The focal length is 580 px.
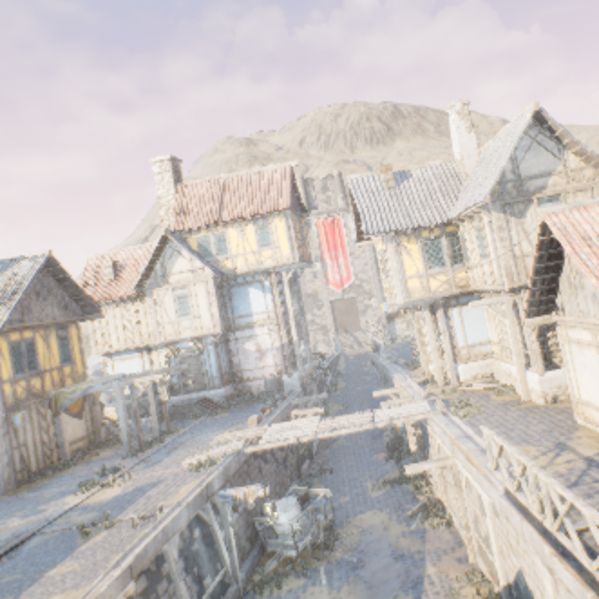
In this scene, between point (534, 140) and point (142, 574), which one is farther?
point (534, 140)

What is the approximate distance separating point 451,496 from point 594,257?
10506 mm

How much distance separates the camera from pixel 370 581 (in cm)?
1720

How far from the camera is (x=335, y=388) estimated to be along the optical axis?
39.9 m

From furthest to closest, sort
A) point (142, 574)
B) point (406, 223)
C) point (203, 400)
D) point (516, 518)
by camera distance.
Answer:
point (203, 400) > point (406, 223) > point (142, 574) > point (516, 518)

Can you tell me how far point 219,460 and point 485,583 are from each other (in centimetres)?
929

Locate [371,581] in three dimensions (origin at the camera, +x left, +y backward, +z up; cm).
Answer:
(-216, -1717, -794)

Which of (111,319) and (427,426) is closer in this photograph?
(427,426)

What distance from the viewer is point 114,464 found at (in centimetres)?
2424

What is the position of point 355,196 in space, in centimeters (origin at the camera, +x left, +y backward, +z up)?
(-253, -2491, 458)

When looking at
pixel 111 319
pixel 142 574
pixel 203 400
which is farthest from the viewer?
pixel 111 319

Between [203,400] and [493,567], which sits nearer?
[493,567]

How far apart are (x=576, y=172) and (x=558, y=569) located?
14095 mm

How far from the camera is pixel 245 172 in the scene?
34.3m

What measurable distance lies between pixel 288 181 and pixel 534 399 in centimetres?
1896

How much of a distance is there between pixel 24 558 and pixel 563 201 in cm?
1880

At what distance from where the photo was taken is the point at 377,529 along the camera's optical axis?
20571mm

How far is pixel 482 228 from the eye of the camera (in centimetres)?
2026

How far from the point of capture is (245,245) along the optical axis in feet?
107

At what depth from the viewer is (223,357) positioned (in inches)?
1308

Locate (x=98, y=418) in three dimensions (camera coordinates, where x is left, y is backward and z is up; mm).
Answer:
(9066, -28646, -5339)

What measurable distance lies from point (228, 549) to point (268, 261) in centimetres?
1694

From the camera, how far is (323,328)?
6721 centimetres
